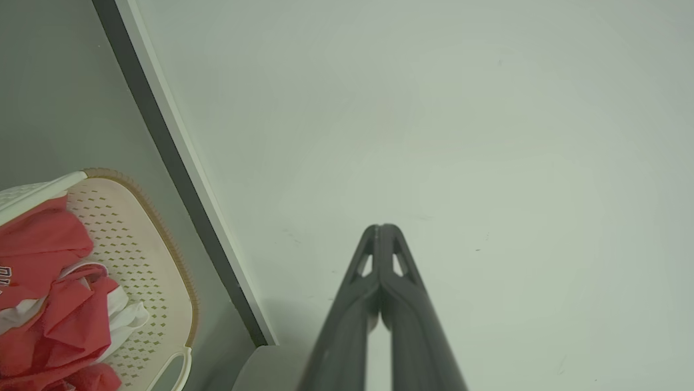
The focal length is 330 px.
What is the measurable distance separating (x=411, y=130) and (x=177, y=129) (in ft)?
1.338

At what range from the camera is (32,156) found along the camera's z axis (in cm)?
43.5

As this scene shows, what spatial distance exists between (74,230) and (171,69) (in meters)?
0.297

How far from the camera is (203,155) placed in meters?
0.628

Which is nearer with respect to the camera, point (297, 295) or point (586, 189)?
point (586, 189)

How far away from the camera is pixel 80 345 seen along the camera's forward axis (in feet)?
1.279

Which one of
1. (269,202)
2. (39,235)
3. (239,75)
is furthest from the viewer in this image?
(269,202)

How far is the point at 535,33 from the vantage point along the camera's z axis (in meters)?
0.455

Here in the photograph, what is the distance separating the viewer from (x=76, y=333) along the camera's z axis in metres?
0.391

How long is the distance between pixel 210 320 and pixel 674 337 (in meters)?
1.081

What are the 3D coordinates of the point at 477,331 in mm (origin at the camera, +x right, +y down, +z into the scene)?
(316, 330, 730)

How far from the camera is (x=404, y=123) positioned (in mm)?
546

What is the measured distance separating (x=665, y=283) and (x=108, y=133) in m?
1.078

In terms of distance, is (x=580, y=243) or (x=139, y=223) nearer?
(x=139, y=223)

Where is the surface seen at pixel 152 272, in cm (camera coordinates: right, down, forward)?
(-26.9, 10.7, 46.0)

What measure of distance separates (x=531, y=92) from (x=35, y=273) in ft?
2.267

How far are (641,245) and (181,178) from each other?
90.2cm

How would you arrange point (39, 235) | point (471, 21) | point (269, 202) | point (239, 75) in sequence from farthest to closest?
point (269, 202), point (239, 75), point (471, 21), point (39, 235)

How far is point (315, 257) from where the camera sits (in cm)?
69.7

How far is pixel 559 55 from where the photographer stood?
0.461 metres

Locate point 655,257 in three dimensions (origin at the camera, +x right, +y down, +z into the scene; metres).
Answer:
(0.616, 0.121, 0.565)

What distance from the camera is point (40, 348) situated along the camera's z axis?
1.222 feet

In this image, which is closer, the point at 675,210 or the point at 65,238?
the point at 65,238
